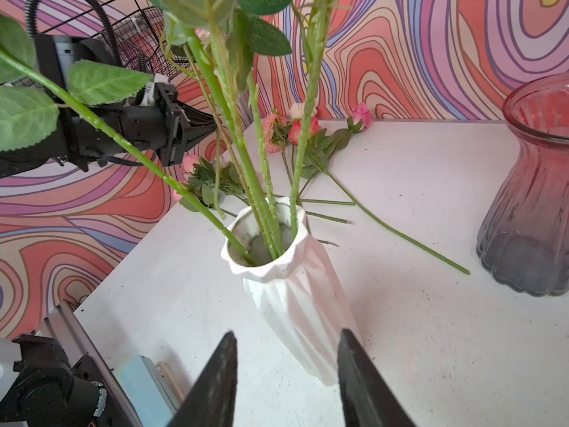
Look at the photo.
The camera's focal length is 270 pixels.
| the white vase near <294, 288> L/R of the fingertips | Right |
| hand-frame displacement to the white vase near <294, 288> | 0.011 m right, 0.062 m down, 0.087 m forward |
